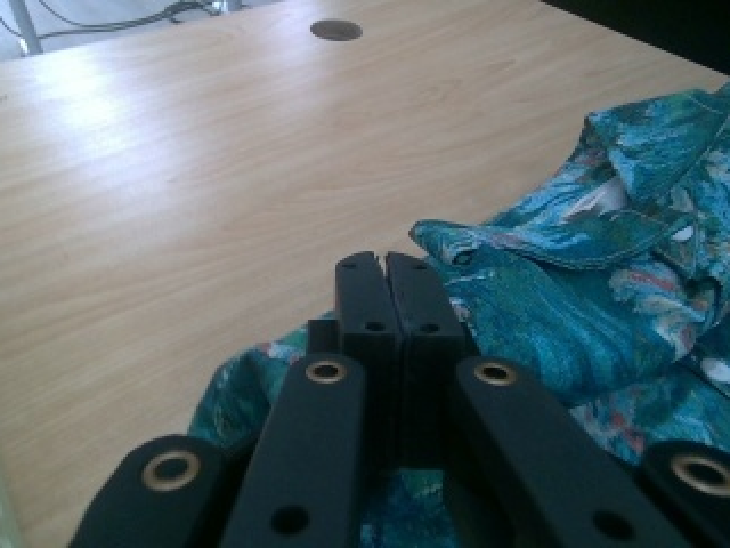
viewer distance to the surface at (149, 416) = 0.191 metres
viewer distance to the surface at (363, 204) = 0.293 metres
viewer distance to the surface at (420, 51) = 0.443 metres
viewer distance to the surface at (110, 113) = 0.334 metres
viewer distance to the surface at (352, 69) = 0.407 metres
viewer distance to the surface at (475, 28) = 0.488 metres
